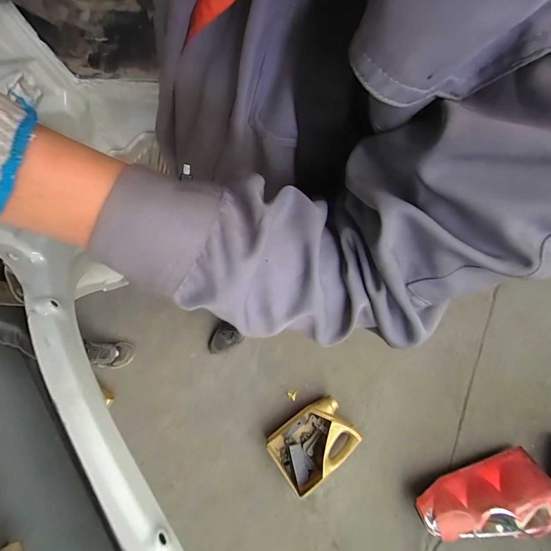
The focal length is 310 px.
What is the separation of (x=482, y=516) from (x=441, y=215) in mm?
1306

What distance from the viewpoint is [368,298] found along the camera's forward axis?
18.0cm

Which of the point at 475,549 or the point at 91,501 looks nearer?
the point at 91,501

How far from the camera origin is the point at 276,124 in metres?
0.216

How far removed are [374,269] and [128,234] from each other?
130mm

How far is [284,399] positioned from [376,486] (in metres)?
0.433

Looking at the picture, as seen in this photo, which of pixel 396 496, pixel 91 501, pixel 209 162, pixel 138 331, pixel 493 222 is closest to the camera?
pixel 493 222

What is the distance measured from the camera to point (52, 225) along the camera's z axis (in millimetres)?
139

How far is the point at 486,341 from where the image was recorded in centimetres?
114.3

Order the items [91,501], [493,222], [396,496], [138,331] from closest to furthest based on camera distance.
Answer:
1. [493,222]
2. [91,501]
3. [396,496]
4. [138,331]

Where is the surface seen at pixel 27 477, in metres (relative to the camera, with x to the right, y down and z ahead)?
(-0.213, 0.174, 0.264)

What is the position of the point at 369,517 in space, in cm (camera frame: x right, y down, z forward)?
(32.8, 84.5, 107.1)

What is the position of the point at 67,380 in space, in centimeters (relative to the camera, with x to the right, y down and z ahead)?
(-17.8, 9.0, 26.3)

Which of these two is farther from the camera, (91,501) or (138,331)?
(138,331)

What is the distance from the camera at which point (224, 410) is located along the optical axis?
1.178 meters

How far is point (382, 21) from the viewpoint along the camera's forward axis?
10.2 centimetres

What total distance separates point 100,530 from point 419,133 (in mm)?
431

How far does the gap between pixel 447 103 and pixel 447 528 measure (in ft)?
4.401

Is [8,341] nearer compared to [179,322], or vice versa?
[8,341]

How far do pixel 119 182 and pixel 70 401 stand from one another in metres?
0.209

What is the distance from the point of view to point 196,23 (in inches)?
7.51

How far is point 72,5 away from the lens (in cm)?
71.2

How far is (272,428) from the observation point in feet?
3.776
